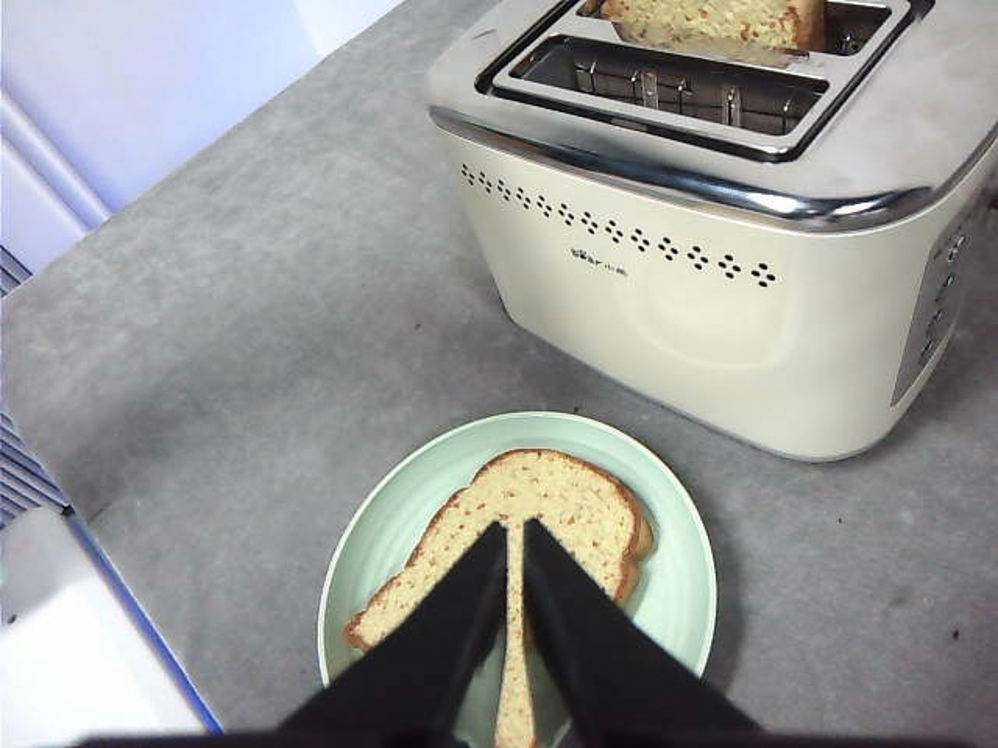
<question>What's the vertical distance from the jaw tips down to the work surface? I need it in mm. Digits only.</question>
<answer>238</answer>
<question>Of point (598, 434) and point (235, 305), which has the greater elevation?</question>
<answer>point (598, 434)</answer>
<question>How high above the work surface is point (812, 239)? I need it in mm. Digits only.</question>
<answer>166</answer>
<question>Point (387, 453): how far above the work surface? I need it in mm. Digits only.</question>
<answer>0</answer>
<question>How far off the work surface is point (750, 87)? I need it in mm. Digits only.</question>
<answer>168</answer>
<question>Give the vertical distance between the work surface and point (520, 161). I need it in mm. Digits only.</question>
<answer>165</answer>
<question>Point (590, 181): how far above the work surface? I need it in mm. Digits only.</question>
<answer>167</answer>
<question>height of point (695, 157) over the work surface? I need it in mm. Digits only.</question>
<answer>180</answer>
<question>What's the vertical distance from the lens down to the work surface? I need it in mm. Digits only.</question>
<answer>349</answer>
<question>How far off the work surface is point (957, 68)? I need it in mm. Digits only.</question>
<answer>181</answer>
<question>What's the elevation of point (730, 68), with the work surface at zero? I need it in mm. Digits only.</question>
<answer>175</answer>
